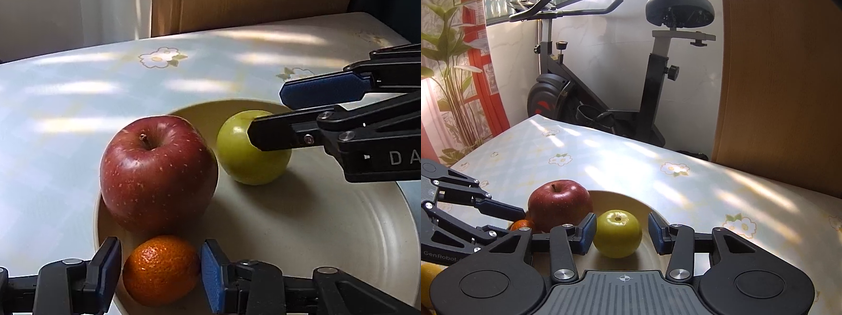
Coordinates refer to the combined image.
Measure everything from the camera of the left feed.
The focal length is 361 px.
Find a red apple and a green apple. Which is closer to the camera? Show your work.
Red apple: pixel (158, 178), depth: about 16.5 cm
Green apple: pixel (247, 163), depth: about 20.8 cm
Compare the depths: 16.5 < 20.8
Answer: red apple
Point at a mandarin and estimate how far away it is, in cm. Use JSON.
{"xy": [161, 271], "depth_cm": 14.5}
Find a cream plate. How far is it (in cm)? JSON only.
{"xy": [333, 235], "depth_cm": 20.9}
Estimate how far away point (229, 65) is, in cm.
34.2
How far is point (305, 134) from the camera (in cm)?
16.7
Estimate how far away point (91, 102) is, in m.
0.295
